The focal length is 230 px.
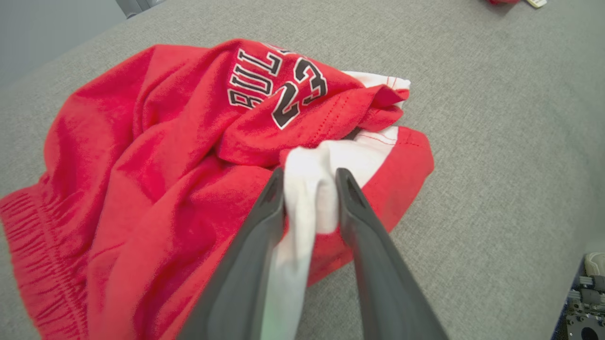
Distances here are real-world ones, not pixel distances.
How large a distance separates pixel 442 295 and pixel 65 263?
0.621 feet

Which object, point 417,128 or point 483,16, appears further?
point 483,16

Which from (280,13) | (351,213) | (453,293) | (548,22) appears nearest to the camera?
(351,213)

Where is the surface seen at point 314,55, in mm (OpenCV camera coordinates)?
(10, -94, 201)

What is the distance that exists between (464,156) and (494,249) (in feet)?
0.211

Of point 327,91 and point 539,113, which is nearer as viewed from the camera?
point 327,91

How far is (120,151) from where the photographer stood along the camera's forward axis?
11.9 centimetres

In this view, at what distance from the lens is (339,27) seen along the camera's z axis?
22.0 centimetres

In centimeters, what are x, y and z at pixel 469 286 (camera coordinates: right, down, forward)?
(9.9, 7.5, 13.2)

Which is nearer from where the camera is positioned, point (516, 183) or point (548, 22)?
point (516, 183)

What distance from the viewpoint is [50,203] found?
99 millimetres

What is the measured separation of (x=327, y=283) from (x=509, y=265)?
4.67 inches

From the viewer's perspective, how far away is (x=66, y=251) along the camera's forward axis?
0.093 m

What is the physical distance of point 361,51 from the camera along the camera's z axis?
205 millimetres

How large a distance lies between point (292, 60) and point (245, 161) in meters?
0.060

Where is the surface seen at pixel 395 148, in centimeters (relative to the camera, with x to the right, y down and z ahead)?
(5.5, -0.8, 13.6)

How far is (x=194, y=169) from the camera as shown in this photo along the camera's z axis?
0.112m

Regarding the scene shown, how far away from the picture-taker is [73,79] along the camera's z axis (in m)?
0.196

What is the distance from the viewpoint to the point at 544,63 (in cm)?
21.7

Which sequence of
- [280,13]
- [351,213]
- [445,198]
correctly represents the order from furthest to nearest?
[280,13] > [445,198] > [351,213]

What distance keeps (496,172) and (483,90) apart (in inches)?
3.01

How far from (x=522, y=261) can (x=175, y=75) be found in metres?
0.237

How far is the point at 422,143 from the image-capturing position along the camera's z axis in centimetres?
14.6
